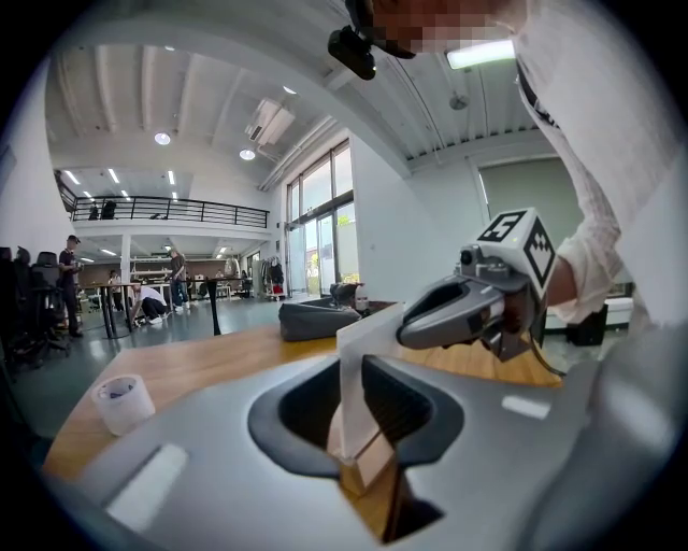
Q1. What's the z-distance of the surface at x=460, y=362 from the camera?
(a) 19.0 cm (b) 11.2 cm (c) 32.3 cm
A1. c

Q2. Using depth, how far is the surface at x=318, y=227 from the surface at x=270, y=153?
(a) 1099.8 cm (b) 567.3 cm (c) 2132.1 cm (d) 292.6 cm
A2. d

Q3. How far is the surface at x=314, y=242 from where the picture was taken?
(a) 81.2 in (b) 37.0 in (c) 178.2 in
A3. c

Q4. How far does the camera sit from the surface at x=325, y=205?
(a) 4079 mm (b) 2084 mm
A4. a

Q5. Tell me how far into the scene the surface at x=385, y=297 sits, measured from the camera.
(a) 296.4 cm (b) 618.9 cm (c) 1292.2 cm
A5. a

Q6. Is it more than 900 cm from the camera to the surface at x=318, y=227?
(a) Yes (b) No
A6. b

